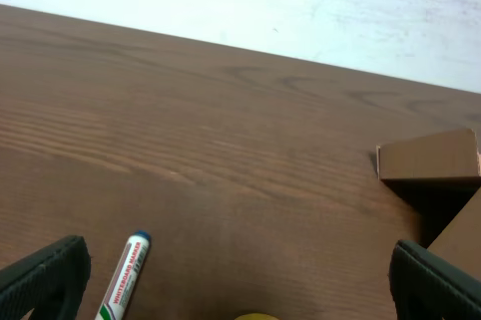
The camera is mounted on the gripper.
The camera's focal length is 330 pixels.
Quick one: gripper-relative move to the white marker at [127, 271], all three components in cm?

Relative to the jaws and in their own frame, the white marker at [127, 271] is 7.5 centimeters left, 10.5 centimeters down and 8.7 centimeters forward.

